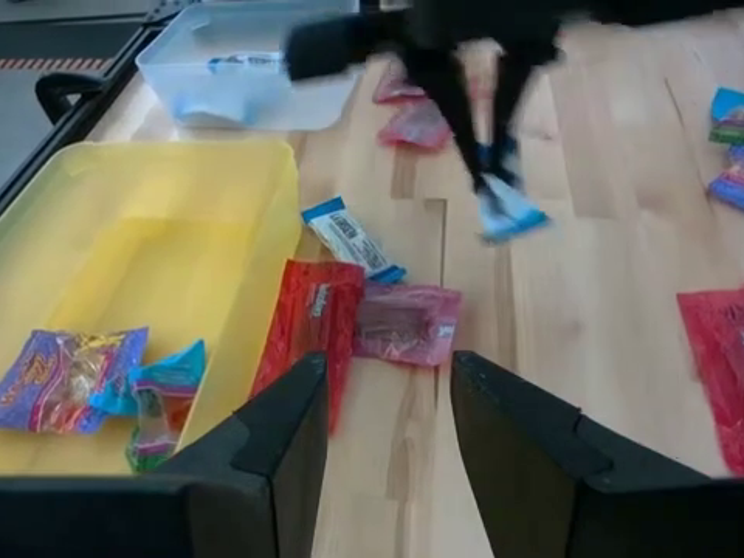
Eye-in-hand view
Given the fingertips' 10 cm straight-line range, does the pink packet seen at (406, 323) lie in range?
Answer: No.
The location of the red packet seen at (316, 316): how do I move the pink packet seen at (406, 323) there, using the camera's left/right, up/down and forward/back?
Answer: Left: 5.3 cm, up: 0.3 cm and forward: 0.4 cm.
